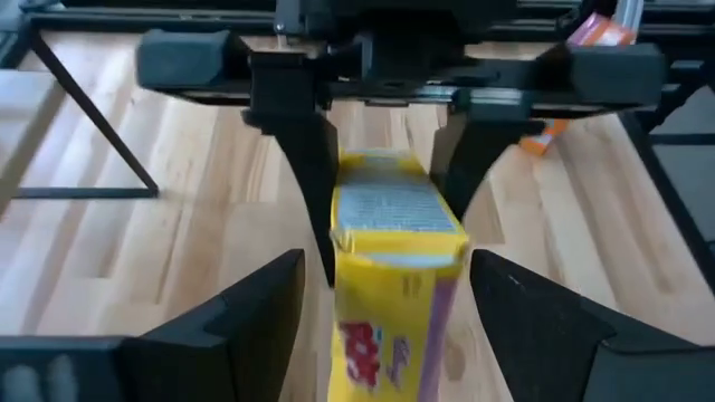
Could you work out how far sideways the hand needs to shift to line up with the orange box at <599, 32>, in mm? 201 mm right.
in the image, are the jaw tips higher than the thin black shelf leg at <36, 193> Nope.
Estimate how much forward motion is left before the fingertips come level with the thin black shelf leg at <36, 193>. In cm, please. 23.0 cm.
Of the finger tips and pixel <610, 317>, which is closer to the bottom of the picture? Pixel <610, 317>.
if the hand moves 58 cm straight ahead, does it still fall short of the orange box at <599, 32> Nope.
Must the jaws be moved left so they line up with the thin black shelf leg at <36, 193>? Yep.
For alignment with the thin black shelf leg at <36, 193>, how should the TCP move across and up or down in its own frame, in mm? 323 mm left; 53 mm down.
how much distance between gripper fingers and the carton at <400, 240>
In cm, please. 1.1 cm.
